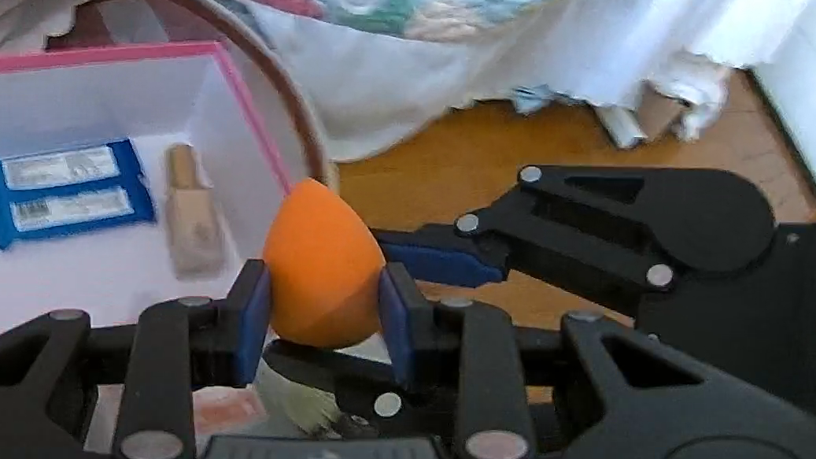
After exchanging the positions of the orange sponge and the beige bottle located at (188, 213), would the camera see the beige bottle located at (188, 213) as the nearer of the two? yes
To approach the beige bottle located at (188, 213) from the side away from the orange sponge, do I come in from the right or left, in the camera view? left
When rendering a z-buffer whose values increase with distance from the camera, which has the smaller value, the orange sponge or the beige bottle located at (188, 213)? the orange sponge
